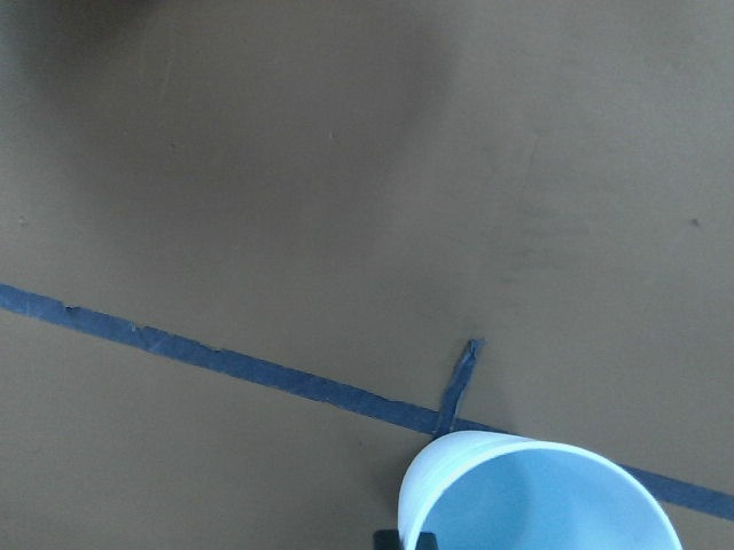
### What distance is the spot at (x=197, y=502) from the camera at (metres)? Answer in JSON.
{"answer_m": 0.217}

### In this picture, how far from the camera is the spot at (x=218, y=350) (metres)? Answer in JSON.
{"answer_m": 0.220}

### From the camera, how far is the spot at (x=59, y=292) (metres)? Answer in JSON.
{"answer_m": 0.222}

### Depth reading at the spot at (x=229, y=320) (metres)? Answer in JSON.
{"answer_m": 0.221}

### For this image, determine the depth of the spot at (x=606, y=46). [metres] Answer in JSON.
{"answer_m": 0.226}

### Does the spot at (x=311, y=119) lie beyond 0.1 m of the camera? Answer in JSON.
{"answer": true}

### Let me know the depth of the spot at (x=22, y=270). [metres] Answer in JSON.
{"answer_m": 0.222}

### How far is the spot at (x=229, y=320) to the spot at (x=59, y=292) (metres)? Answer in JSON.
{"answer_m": 0.072}

